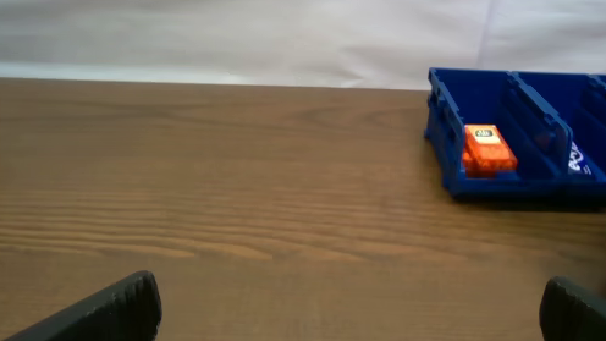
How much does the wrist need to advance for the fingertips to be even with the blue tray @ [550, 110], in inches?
11.6 in
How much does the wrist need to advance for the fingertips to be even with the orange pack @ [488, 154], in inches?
10.9 in
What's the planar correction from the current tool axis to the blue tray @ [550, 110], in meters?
Right: 0.179 m / down: 0.056 m
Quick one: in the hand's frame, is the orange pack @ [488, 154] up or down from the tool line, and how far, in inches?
Down: 3.8 in
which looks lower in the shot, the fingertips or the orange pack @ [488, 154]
The fingertips
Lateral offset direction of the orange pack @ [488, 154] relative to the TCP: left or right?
Right
